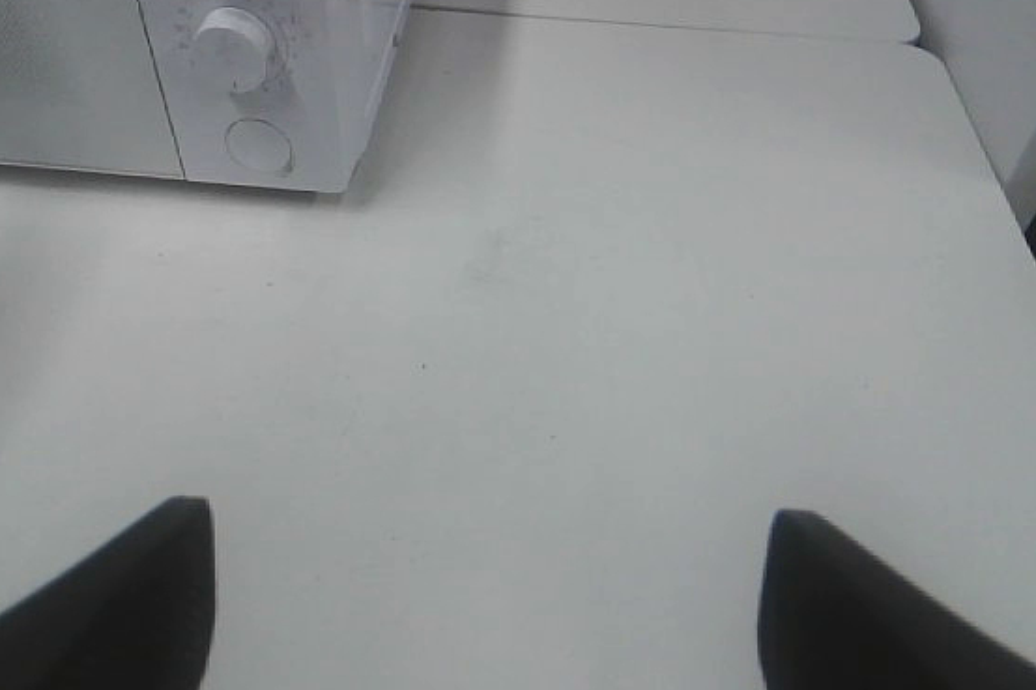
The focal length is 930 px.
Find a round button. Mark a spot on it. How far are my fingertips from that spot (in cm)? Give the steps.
Where the fingertips would meet: at (502, 568), depth ~ 12.0 cm
Round button: at (260, 146), depth ~ 51.1 cm
Ahead = object depth - fingertip depth = 51.1 - 12.0 = 39.1 cm
Right of the fingertips ~ -13.1 cm
Down from the fingertips ~ -12.9 cm
Distance = sqrt(ahead**2 + right**2 + down**2) = sqrt(39.1**2 + (-13.1)**2 + (-12.9)**2) = 43.2 cm
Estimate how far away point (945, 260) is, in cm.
53.7
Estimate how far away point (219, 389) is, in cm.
45.6
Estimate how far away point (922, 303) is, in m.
0.513
